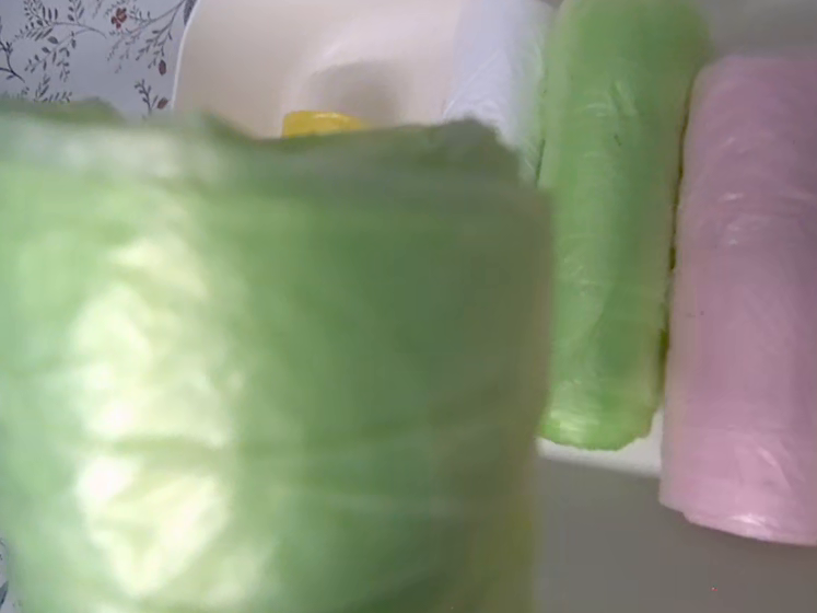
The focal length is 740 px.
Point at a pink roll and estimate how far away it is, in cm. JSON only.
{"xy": [770, 181], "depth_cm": 21.5}
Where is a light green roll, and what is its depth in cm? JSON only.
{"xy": [632, 34], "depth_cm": 24.0}
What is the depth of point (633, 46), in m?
0.239
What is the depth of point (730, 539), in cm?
24.4
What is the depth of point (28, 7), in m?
0.567
